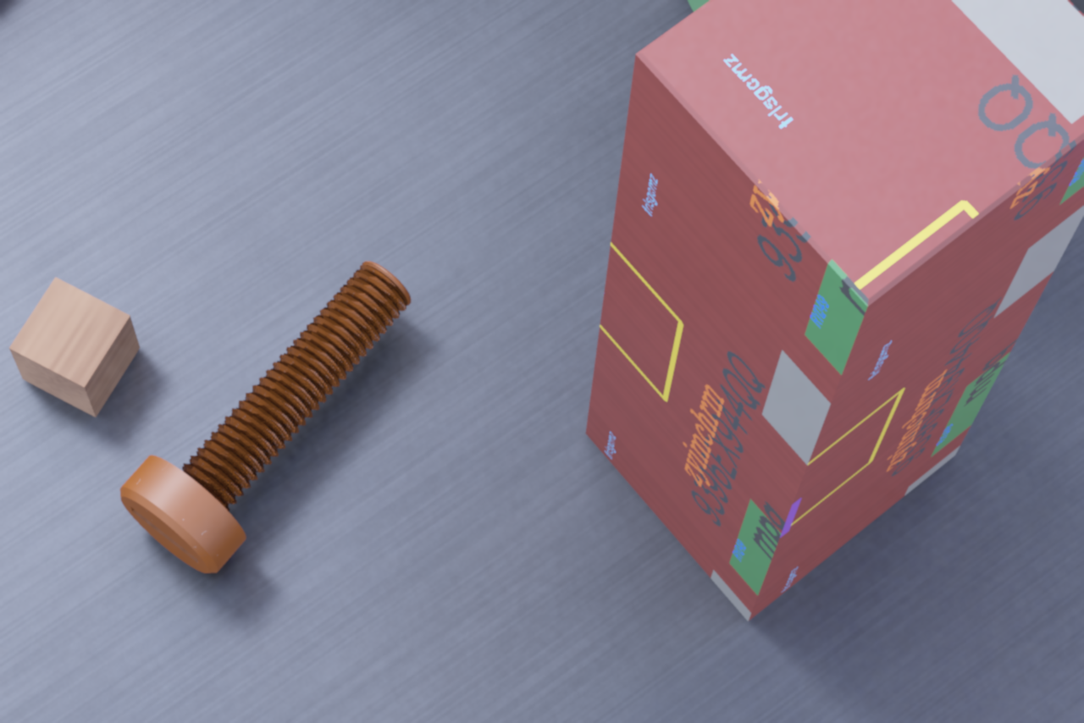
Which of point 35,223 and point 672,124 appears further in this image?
point 35,223

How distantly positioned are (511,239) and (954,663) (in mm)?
153

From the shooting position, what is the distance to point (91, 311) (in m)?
0.634

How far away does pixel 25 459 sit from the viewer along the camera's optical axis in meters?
0.642

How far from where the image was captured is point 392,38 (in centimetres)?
68.7

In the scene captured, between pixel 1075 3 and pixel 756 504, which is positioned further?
pixel 1075 3

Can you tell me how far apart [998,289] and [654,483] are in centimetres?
13.4

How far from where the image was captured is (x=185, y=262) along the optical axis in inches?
26.07

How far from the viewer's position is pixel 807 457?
52.1cm

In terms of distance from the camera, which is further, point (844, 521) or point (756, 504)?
point (844, 521)

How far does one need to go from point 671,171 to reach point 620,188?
3.1 centimetres

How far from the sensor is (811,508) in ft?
1.860

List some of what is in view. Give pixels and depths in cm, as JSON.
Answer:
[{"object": "bolt", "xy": [260, 425], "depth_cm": 62.4}, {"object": "block", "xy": [74, 346], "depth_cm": 63.1}]

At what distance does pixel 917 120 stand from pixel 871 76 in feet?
0.038

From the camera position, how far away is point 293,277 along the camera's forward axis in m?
0.662

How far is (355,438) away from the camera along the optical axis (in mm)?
646

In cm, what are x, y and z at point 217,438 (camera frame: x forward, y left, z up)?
(62.5, 7.7, -1.8)

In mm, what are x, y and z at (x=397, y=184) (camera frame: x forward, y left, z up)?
(672, 37, 45)
